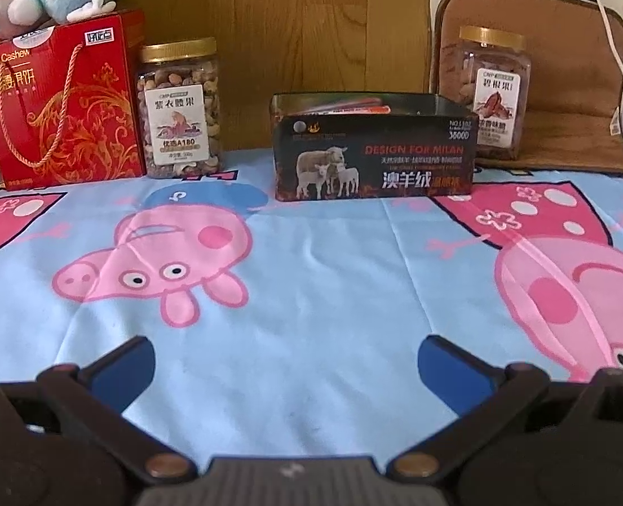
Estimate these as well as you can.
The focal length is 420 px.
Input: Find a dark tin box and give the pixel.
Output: (371, 152)
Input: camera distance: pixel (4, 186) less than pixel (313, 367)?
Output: no
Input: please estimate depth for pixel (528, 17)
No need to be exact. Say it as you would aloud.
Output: forty-seven centimetres
